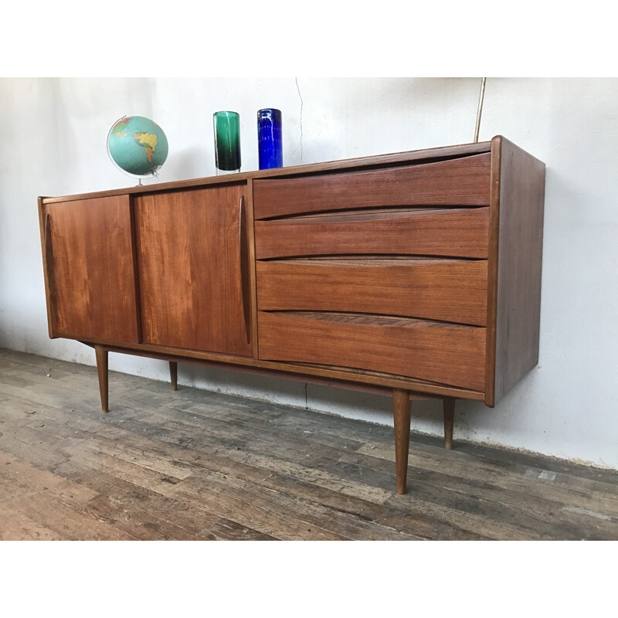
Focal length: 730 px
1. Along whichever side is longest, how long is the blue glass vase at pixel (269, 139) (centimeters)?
21.3
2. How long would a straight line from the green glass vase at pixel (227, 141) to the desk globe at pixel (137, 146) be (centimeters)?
41.2
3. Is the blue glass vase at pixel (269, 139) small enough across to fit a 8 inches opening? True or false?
True.
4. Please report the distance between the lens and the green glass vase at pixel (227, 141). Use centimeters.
271.4
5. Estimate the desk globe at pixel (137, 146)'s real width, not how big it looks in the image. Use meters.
0.235
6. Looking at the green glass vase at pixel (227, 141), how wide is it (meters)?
0.092
